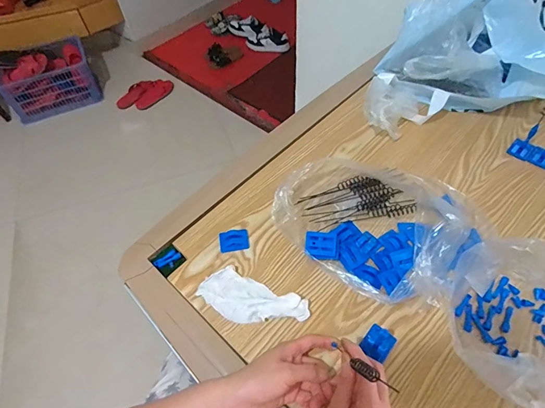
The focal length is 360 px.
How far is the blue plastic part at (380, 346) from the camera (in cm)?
45.8
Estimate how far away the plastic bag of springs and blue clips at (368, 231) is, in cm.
55.3
